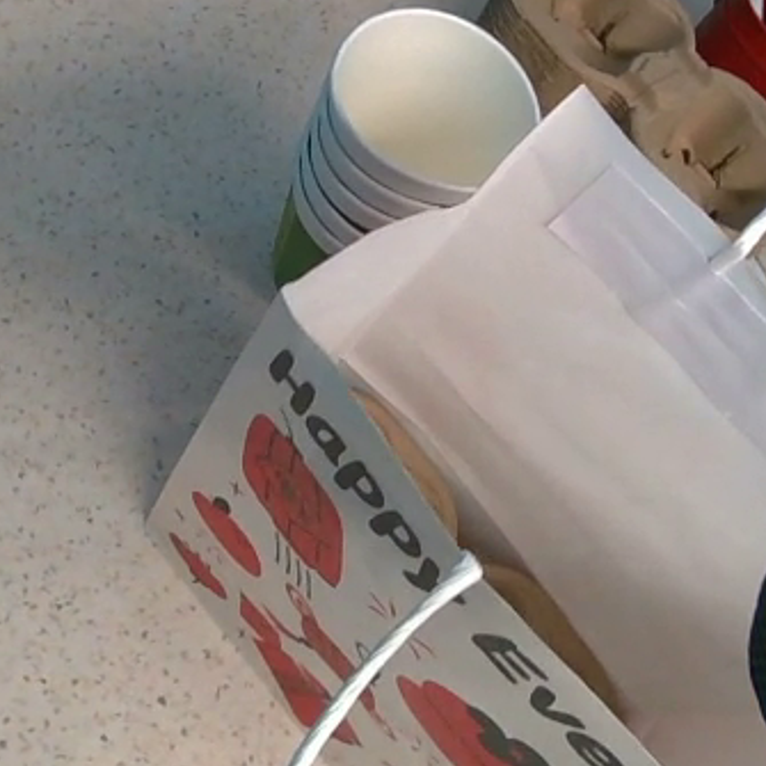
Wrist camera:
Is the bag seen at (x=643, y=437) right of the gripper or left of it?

right

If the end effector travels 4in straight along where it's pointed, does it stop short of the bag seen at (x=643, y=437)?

Yes

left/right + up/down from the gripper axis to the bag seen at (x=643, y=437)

Right by 4.3in and down by 4.4in

